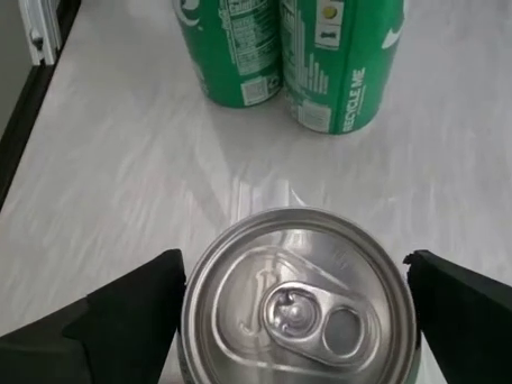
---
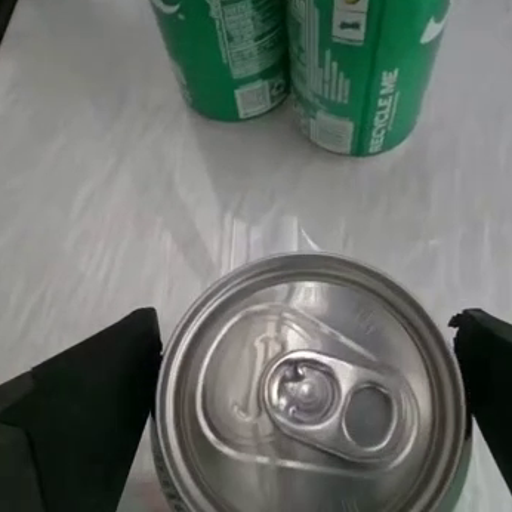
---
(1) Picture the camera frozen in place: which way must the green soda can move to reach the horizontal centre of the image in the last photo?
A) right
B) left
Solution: B
